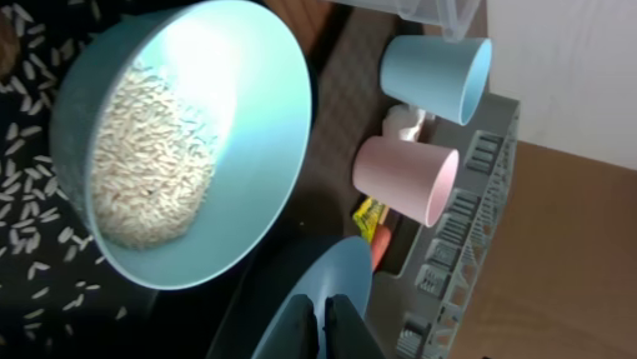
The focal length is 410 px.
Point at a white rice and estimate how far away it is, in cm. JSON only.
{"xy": [151, 156], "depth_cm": 16.9}
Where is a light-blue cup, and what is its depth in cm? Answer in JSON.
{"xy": [435, 70], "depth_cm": 34.1}
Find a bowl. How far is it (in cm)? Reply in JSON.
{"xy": [221, 40], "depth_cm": 18.8}
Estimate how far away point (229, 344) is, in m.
0.257
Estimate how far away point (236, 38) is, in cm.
18.5
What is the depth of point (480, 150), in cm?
59.3
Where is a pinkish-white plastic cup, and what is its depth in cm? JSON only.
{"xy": [405, 170], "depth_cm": 35.9}
